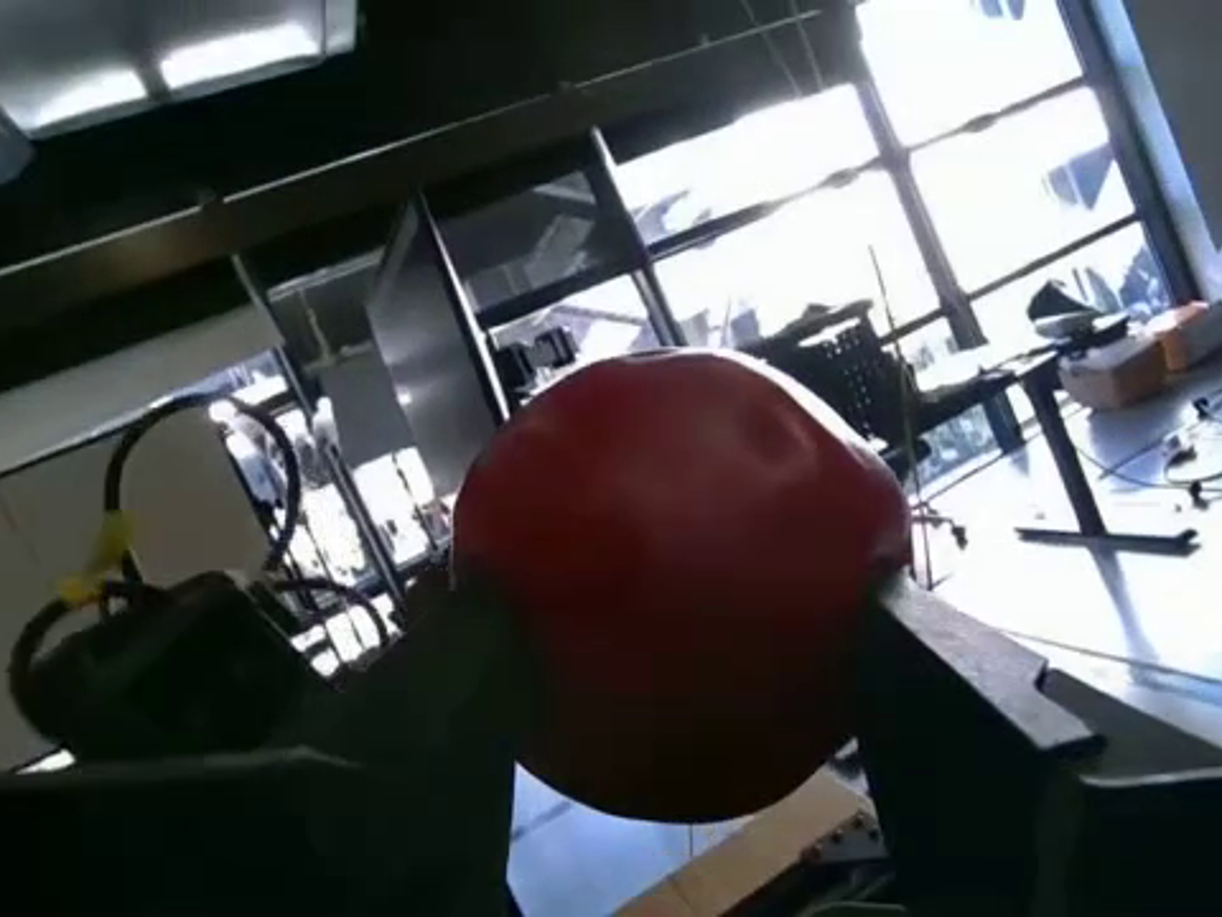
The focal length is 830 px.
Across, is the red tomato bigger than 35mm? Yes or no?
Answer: Yes
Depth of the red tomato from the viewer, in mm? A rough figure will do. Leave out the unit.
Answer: 93
